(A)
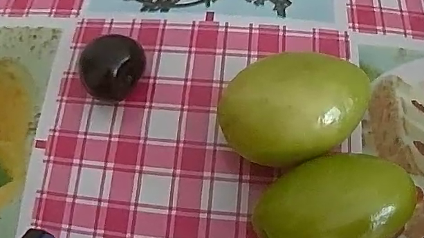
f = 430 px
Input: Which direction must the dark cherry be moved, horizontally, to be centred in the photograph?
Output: right
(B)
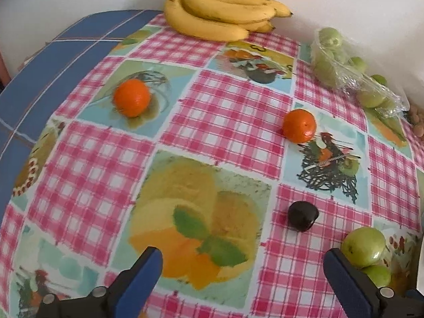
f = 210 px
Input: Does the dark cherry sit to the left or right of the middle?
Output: right
